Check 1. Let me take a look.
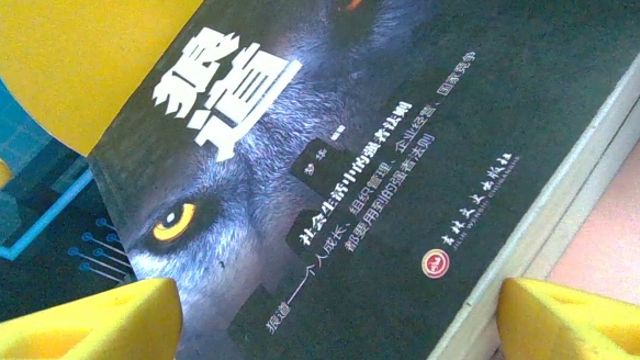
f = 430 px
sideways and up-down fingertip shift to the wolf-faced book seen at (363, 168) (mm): right by 7; up by 15
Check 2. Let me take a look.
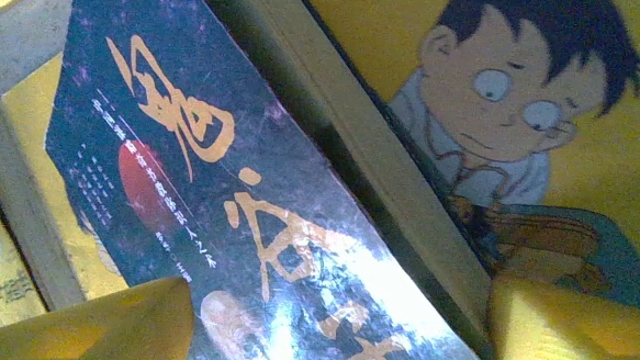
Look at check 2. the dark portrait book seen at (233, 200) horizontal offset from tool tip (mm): left by 27
